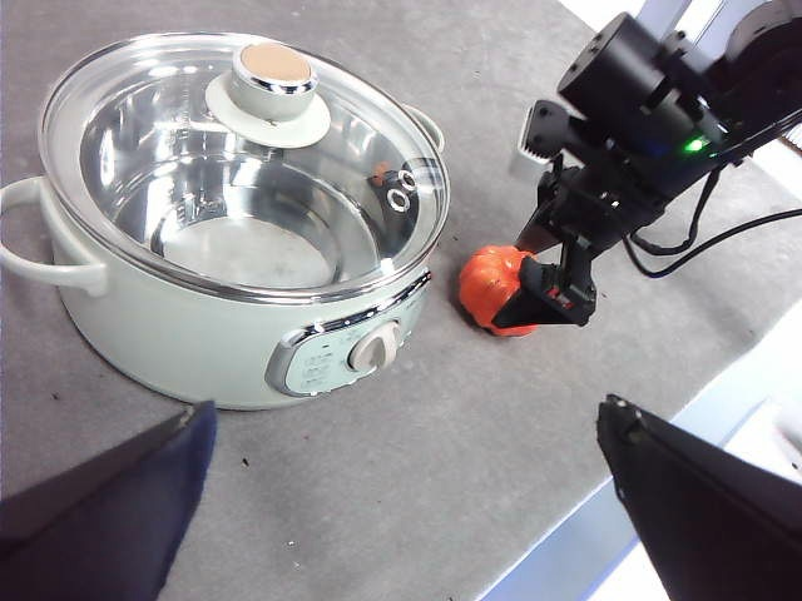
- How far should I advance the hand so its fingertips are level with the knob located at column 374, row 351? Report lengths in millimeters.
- 205mm.
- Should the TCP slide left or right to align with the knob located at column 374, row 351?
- Left.
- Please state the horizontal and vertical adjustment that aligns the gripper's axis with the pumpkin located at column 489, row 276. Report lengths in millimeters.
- Right by 67mm, down by 77mm.
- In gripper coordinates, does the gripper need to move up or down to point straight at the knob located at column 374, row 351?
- Down.
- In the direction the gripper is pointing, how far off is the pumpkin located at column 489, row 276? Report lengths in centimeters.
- 34.3cm.
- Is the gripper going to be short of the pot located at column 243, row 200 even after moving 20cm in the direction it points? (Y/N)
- Y.
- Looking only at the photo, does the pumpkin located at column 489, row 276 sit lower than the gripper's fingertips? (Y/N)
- N.
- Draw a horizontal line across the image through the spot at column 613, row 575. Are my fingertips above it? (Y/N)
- Y.
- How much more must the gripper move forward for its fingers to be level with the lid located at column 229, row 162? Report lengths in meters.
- 0.345m.
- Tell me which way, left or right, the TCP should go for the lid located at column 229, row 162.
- Left.
